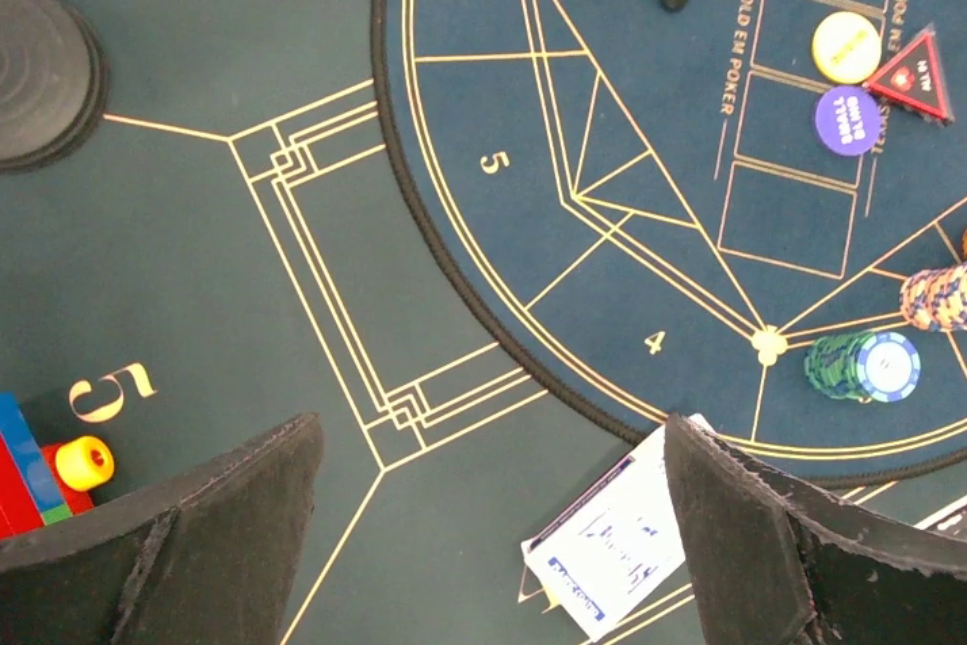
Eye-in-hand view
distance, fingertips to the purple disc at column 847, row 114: 0.367 m
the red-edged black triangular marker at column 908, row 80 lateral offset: Right: 0.268 m
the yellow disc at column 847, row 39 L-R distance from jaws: Right: 0.227 m
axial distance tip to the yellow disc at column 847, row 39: 0.323 m
